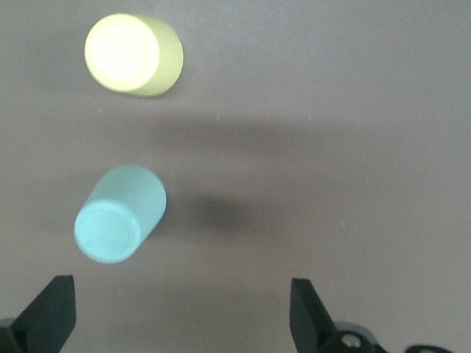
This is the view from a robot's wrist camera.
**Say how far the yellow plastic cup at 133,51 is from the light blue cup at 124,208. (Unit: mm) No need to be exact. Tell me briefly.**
Around 124 millimeters.

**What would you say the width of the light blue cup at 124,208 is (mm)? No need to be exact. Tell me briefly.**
The light blue cup at 124,208: about 59 millimeters.

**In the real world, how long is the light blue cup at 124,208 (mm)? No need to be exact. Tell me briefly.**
I make the light blue cup at 124,208 about 101 millimeters.

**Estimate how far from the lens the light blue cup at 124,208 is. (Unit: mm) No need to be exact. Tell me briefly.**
About 300 millimeters from the camera.

